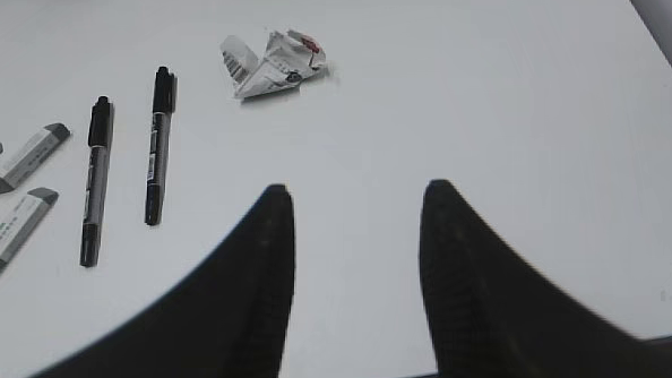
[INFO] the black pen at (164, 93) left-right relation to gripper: Left
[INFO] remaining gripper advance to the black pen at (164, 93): 30.7 centimeters
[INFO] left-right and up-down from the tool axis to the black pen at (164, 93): Left by 14.6 centimeters, then down by 9.4 centimeters
